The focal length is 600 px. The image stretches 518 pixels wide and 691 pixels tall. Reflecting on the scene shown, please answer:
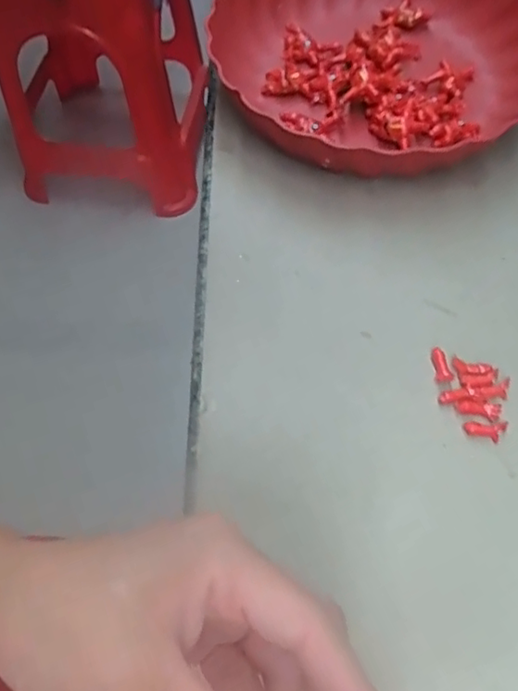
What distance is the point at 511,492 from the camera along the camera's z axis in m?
0.315

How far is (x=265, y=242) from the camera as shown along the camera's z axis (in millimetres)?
390

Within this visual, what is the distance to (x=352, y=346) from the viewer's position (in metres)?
0.354

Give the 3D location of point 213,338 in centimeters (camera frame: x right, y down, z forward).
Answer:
(-2.7, -0.5, 35.6)

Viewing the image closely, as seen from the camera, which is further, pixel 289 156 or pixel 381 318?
pixel 289 156

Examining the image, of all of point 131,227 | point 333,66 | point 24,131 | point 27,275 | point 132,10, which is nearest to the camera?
point 333,66

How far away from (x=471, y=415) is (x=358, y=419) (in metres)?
0.061

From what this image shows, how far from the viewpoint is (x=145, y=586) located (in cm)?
17.6

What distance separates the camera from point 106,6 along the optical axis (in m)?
0.935

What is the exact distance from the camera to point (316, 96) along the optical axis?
43.7cm

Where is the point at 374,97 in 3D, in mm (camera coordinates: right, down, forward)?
(82, -175, 421)

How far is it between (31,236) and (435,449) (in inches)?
55.18

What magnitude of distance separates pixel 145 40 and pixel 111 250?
54.4 centimetres

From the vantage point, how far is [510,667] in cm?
27.5

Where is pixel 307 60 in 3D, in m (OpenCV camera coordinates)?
(0.037, -0.218, 0.454)

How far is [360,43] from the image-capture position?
0.441 m

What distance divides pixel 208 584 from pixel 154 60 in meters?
1.048

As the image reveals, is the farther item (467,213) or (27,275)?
(27,275)

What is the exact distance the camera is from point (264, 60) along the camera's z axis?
0.446 meters

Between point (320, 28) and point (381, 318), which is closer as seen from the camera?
point (381, 318)

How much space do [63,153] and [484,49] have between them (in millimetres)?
975

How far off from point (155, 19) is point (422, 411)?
93.9cm

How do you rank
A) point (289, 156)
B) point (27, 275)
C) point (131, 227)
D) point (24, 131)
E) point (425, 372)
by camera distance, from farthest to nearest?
point (27, 275), point (131, 227), point (24, 131), point (289, 156), point (425, 372)
